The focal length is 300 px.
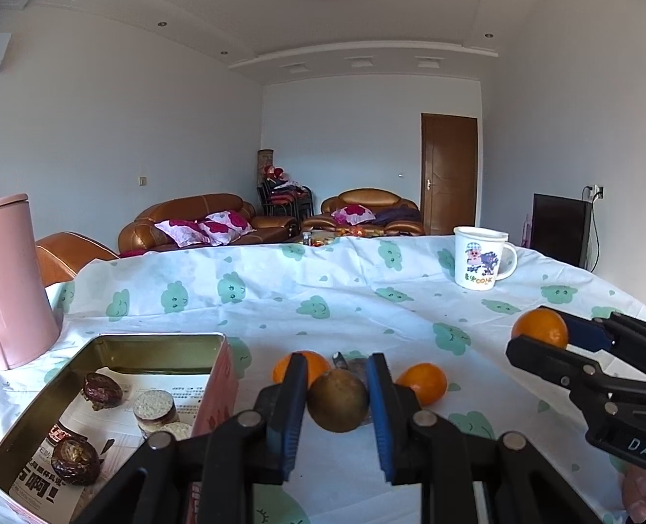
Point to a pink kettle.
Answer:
[9, 286]

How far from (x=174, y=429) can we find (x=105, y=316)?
1.042 feet

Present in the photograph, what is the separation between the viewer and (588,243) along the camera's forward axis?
1194mm

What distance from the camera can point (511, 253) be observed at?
1.491ft

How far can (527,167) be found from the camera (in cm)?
238.6

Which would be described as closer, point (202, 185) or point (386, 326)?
point (386, 326)

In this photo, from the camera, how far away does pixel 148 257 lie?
1.485ft

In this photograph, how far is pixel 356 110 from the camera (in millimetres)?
4190

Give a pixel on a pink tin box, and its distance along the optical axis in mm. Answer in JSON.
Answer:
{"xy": [102, 407], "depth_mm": 182}

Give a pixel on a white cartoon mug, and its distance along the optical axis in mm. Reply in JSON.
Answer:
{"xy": [481, 259], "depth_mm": 440}

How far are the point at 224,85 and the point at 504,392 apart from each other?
450.5 centimetres

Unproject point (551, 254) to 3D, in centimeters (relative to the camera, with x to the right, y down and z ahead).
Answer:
(148.2, -8.3, 152.3)

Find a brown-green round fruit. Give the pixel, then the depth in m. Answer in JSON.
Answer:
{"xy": [338, 400], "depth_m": 0.100}

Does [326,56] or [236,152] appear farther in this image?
[236,152]

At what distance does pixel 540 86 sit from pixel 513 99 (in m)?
0.76

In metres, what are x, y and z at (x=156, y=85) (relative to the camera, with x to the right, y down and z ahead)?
(-1.788, -1.921, 2.408)

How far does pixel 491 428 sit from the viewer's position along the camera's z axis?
171 millimetres

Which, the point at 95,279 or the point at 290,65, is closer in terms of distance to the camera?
the point at 95,279

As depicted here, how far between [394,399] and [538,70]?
3119 millimetres

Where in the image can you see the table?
(346, 286)

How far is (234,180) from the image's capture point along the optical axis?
4076 mm

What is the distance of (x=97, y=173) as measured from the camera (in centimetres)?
197.2
